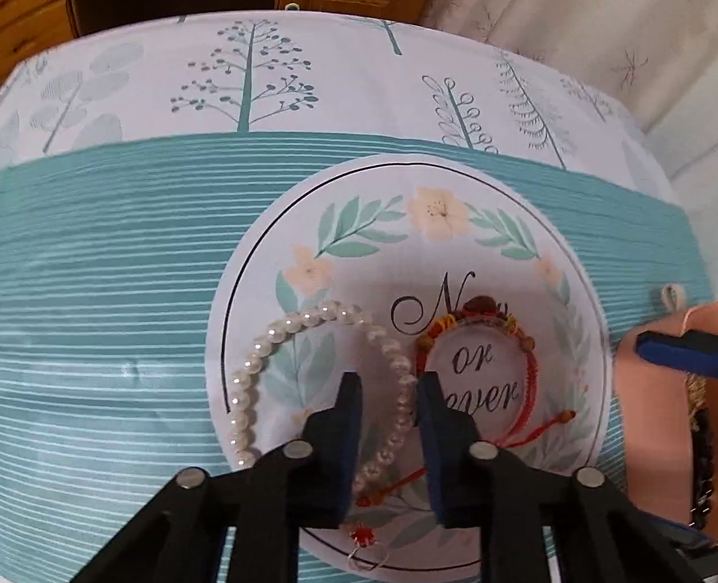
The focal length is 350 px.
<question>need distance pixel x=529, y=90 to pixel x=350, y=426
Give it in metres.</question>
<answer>Roughly 0.287 metres in a straight line.</answer>
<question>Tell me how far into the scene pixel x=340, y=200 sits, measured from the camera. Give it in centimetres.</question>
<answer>Its depth is about 15.5 centimetres.</answer>
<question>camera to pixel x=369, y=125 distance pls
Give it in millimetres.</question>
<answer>The camera is 174 millimetres from pixel x=369, y=125.</answer>
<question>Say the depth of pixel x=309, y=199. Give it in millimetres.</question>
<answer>About 152 millimetres from the camera.</answer>
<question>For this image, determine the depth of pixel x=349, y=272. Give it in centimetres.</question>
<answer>Estimated at 14.4 centimetres.</answer>
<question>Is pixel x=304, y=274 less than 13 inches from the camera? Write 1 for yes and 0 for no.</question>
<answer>1</answer>
